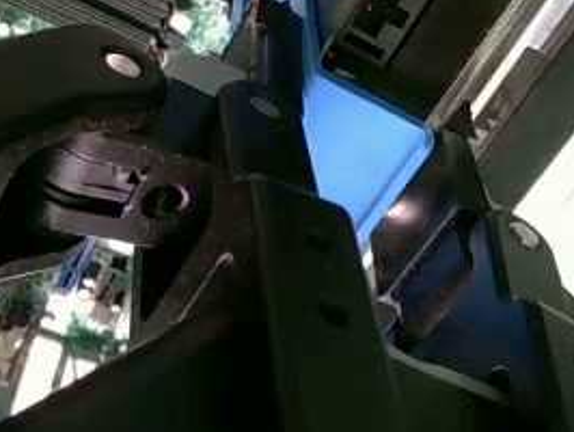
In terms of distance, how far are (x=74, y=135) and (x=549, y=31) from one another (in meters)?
0.160

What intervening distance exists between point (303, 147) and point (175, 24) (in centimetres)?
26.8

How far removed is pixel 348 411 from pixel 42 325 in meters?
0.431

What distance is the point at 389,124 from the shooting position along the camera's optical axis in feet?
0.434

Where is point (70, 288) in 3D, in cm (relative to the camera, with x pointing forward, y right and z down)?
(45.7, -11.4, 3.8)

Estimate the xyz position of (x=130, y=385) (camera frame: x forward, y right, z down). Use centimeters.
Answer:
(7.5, -1.3, 1.4)

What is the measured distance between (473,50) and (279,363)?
0.284 feet

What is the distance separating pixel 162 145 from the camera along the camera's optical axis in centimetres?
10.5

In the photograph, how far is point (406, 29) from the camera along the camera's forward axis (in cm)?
14.3

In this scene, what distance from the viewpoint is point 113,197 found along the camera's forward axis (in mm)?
106

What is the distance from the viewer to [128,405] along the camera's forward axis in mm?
73

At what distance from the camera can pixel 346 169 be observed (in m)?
0.136

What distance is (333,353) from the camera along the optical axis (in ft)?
0.256

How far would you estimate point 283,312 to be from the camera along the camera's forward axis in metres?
0.080

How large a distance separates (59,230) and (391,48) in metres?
0.068

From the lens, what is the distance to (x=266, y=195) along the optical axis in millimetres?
94

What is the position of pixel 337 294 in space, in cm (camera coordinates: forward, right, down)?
(8.5, 0.5, 0.8)
